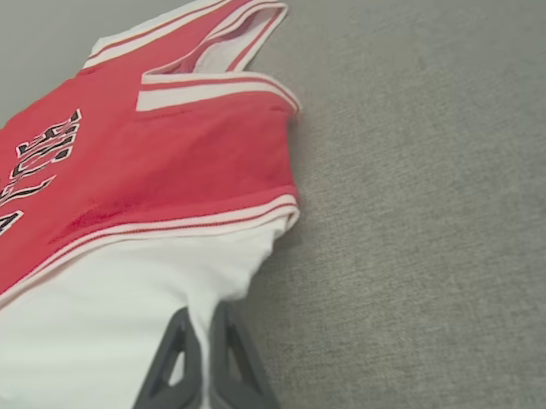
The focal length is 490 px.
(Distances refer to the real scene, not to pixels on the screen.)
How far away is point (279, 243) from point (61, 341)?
3.26 inches

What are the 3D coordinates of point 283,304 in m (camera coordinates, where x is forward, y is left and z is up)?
(0.166, -0.003, -0.034)

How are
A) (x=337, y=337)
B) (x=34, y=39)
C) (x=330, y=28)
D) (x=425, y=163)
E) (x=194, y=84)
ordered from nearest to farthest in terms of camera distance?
(x=337, y=337) → (x=425, y=163) → (x=194, y=84) → (x=330, y=28) → (x=34, y=39)

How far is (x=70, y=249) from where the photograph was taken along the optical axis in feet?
0.567

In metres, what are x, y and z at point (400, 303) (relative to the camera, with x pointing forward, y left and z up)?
(0.152, -0.037, -0.030)

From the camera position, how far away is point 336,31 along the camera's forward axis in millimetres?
275

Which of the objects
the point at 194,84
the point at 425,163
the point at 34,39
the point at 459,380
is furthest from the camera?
the point at 34,39

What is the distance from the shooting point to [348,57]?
25.0 cm

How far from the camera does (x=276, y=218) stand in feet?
0.568

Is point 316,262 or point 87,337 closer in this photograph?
point 87,337

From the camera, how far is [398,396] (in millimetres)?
134

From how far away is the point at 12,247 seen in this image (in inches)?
8.31

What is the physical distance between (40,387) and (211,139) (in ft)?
0.365

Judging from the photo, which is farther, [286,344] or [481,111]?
[481,111]

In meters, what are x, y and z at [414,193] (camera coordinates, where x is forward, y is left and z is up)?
(0.176, -0.046, 0.003)

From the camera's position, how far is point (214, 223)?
173 millimetres

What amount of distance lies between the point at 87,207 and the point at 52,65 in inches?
25.40

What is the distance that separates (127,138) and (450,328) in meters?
0.163

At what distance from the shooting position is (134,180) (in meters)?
0.193

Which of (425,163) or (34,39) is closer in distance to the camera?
(425,163)

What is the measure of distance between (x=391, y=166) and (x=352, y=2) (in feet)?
0.463

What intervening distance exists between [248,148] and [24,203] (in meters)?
0.132

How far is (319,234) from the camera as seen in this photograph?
179 mm
